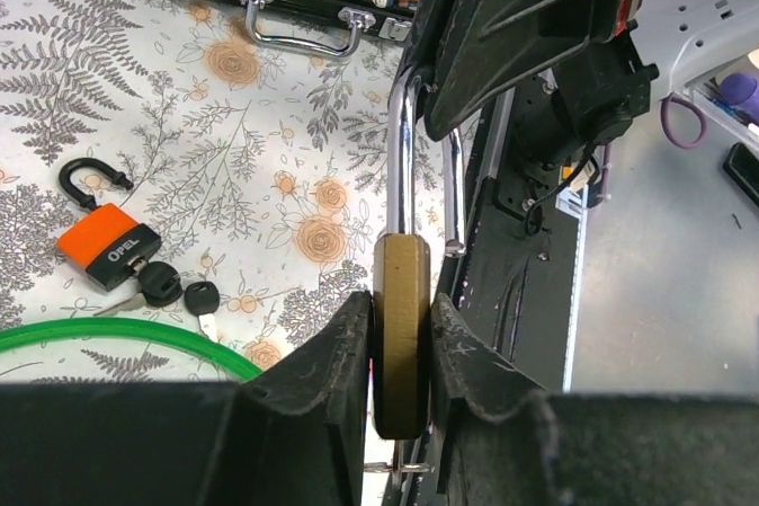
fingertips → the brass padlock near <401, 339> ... 0.032 m
